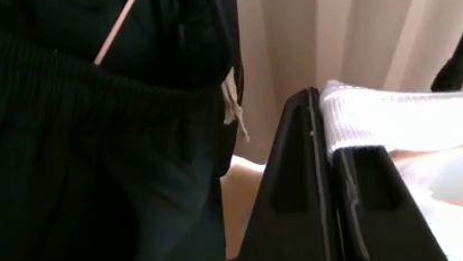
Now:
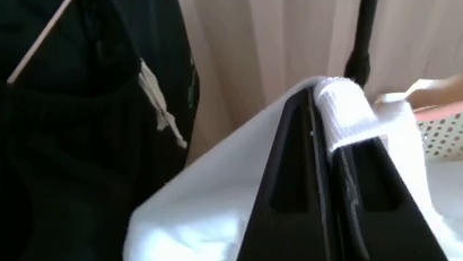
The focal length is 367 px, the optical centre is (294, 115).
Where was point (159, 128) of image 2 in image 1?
[226, 122]
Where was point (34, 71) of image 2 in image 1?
[112, 56]
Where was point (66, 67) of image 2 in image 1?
[144, 53]
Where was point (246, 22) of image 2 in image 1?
[310, 10]
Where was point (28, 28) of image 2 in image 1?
[111, 7]
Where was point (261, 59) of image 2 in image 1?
[319, 50]
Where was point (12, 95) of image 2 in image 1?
[94, 86]
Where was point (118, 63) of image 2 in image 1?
[202, 54]
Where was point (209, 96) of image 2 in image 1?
[260, 84]
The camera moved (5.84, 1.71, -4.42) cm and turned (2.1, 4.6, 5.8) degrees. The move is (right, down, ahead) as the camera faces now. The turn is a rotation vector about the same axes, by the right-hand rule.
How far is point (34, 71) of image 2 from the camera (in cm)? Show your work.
In image 1: (112, 56)
Lens distortion: too large to triangulate
Depth by eye ≈ 29.6 cm
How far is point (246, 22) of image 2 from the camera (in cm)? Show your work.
In image 1: (310, 10)
Lens distortion: small
Without the rotation = (310, 10) rotated by (-2.1, -4.6, -5.8) degrees = (271, 25)
Disparity in x = 271 - 246 = 25 px
Pixels from centre = 271 - 294 = -23 px
Depth = (focal length * move right - pixels from centre * move ahead) / disparity = (367 * 5.84 - (-23) * (-4.42)) / 25 = (2143.28 - 101.66) / 25 = 2041.62 / 25 = 81.7 cm
